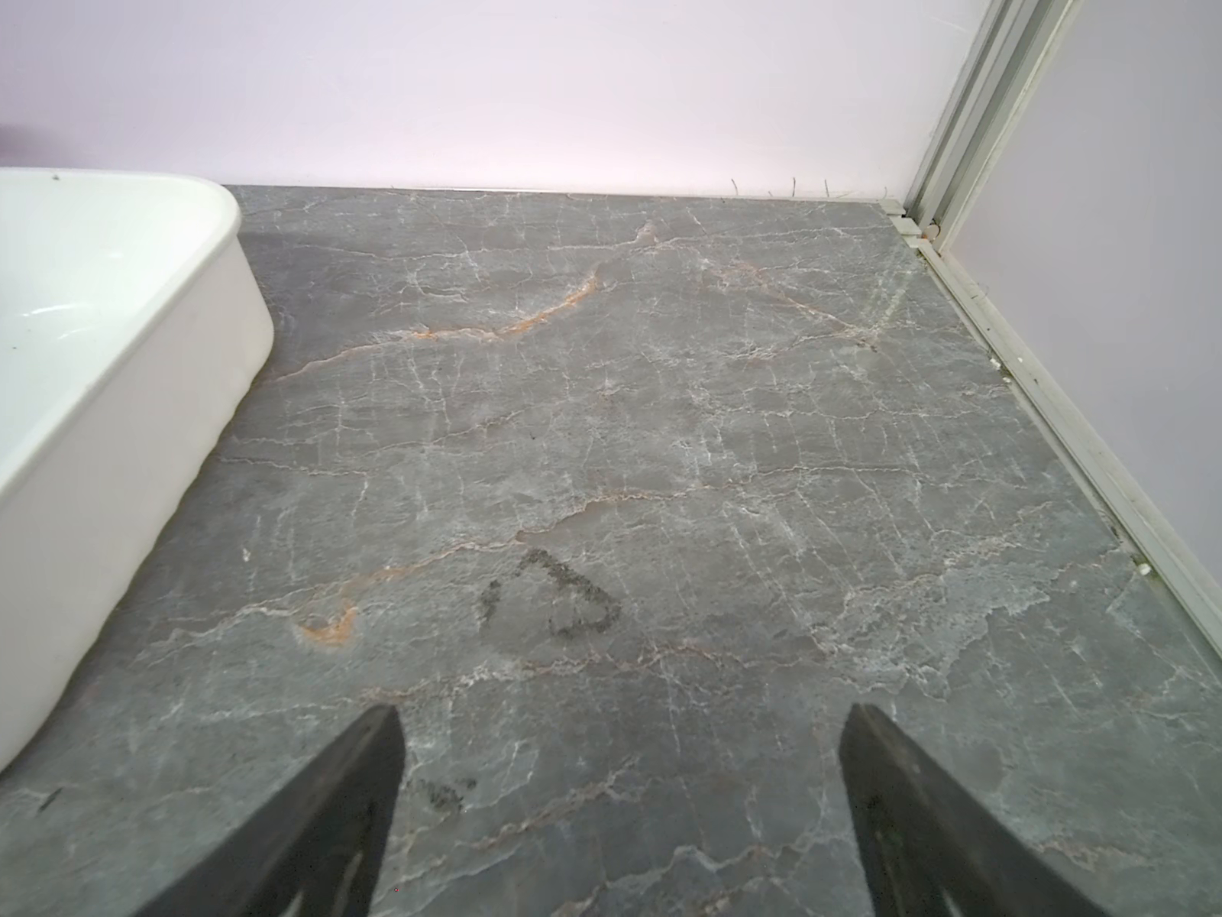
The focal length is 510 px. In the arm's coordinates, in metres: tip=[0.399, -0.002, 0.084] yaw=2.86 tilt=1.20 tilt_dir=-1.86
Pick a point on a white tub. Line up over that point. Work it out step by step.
White tub: pixel (75, 322)
Spot straight below the gripper: (611, 808)
Gap right in the image ~ -0.273 m
Gap up in the image ~ 0.195 m
Image right, in the arm's axes = (cos(yaw), sin(yaw)) = (cos(2.86), sin(2.86)) = (-0.961, 0.278)
Image up, in the arm's axes = (-sin(yaw), cos(yaw)) = (-0.278, -0.961)
Move = gap right * image right + gap up * image up = -0.273 * (-0.961, 0.278) + 0.195 * (-0.278, -0.961) = (0.208, -0.263) m
Target = tip + move = (0.399, -0.002) + (0.208, -0.263) = (0.607, -0.265) m
Distance to move = sqrt(0.208**2 + (-0.263)**2) = 0.335 m
Lined up before the move (within 0.02 m)? 0.335 >= 0.02, so no
